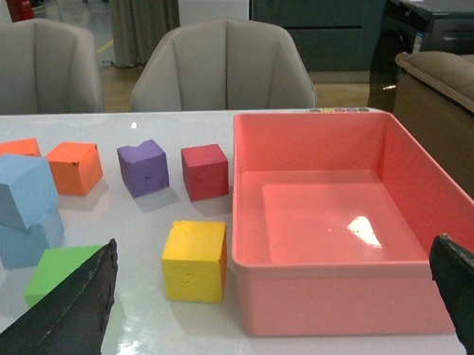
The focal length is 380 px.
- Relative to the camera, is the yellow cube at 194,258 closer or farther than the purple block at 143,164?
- closer
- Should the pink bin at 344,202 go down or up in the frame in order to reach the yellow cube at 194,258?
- down
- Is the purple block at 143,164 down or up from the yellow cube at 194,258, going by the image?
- up
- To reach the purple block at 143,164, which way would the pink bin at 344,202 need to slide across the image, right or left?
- left
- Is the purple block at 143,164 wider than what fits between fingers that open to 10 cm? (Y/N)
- N
